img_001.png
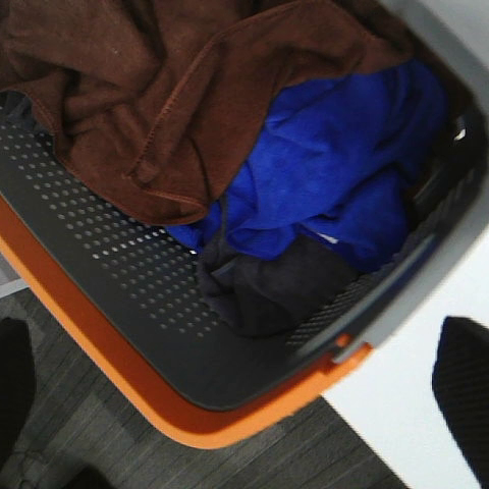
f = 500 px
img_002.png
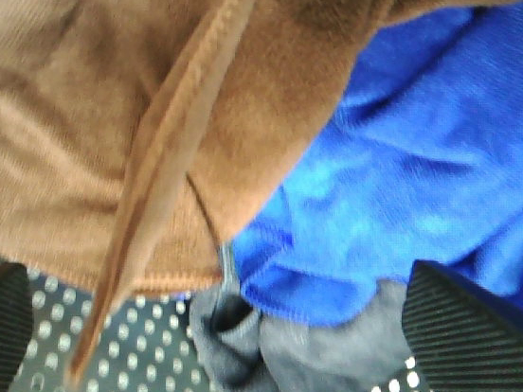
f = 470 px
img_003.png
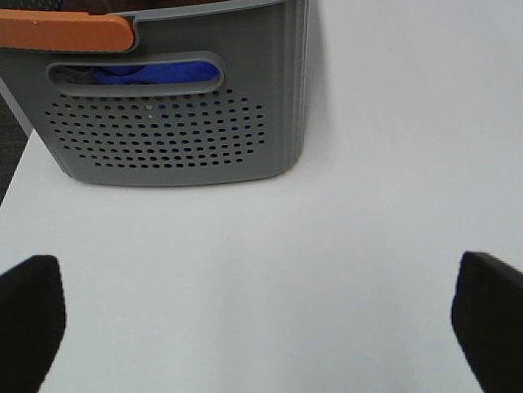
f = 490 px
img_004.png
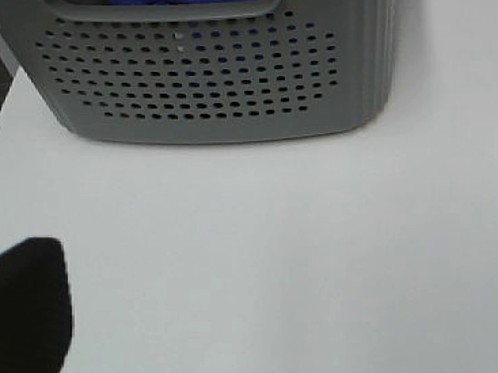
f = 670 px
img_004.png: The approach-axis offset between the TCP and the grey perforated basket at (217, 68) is 267 millimetres.
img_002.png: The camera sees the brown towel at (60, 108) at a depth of 178 millimetres.
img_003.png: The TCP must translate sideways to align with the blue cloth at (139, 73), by 82 millimetres to the left.
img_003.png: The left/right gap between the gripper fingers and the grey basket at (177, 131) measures 60 millimetres to the left.
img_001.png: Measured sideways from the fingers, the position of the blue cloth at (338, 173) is 72 millimetres to the right.
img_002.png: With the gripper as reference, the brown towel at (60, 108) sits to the left.
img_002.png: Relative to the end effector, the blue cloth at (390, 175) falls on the right.
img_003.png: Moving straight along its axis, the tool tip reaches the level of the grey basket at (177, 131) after 267 millimetres.
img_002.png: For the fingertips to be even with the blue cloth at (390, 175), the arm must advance 52 millimetres.
